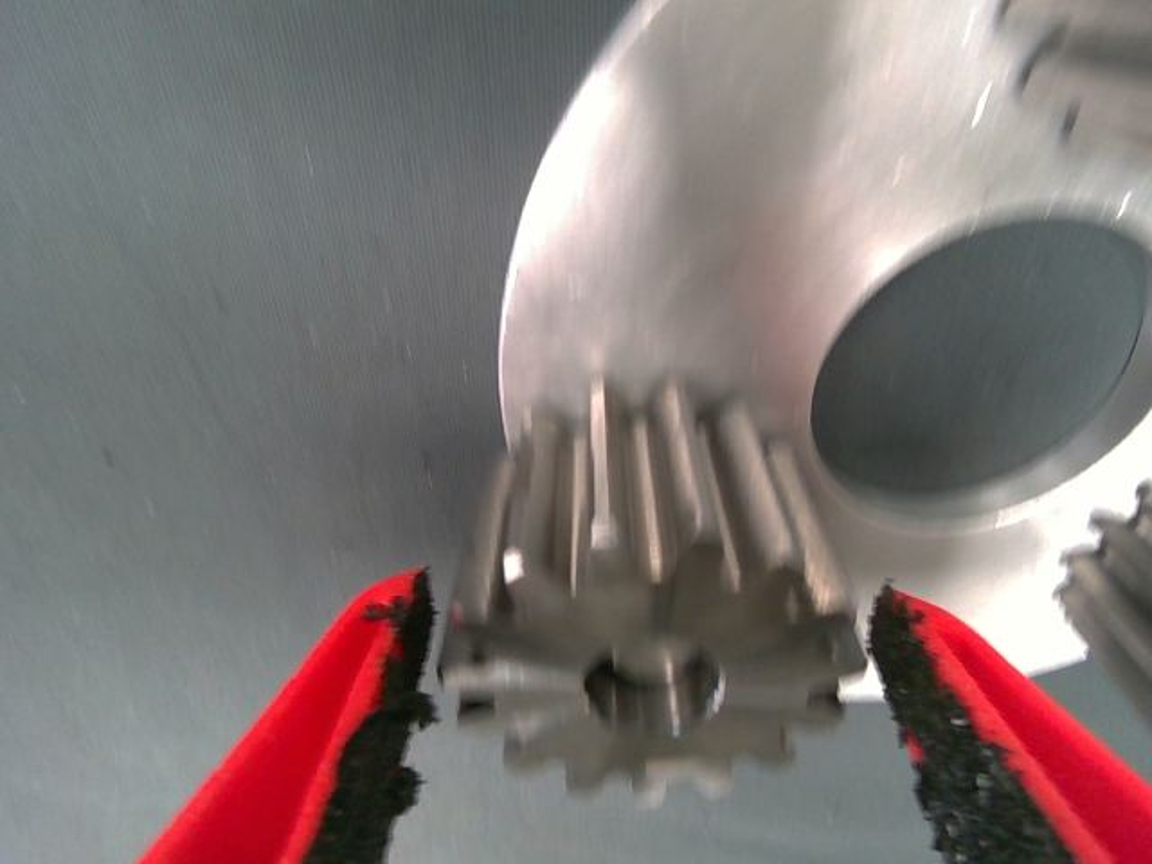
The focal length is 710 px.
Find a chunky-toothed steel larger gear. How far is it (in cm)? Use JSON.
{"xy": [654, 616], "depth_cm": 7.6}
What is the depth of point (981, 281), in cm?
9.7
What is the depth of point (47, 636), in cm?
13.4
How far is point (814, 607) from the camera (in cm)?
7.6
